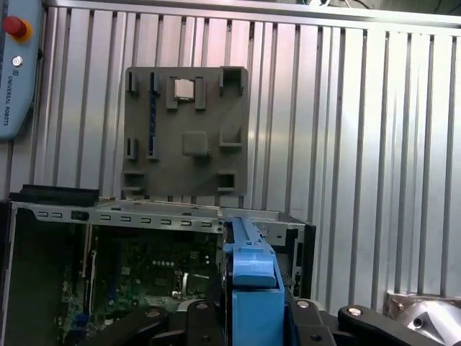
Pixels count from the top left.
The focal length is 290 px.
[request] Is the teach pendant sitting left or right of the small square processor chip in the photo?
A. left
B. right
[reply] A.
[request] Is the small square processor chip small enough across to fit between gripper fingers set to 0.05 m?
A. Yes
B. No
[reply] A.
